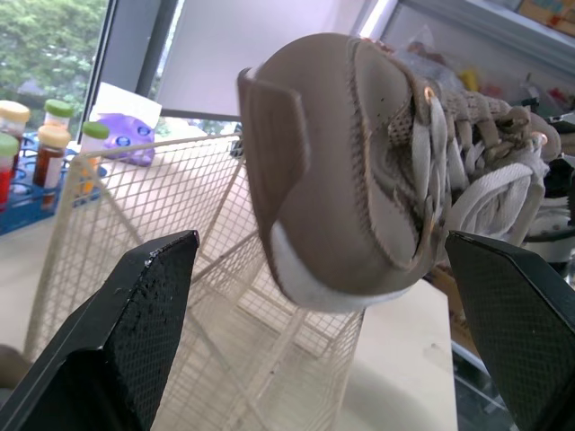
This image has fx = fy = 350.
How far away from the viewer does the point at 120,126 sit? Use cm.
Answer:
60.4
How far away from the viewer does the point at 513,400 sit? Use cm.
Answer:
7.1
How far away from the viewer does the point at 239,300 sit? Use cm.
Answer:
46.1
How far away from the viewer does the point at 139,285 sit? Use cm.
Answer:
6.7
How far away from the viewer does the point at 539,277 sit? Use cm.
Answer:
6.8
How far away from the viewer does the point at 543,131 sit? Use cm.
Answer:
16.0
